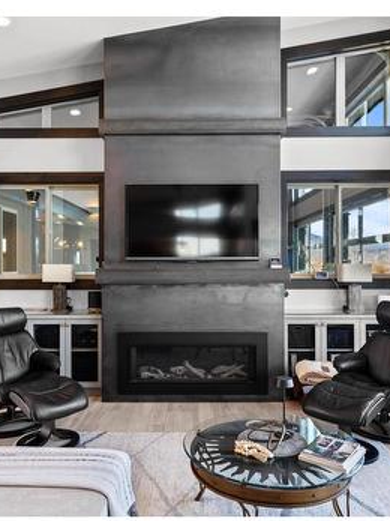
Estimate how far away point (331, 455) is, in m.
1.832
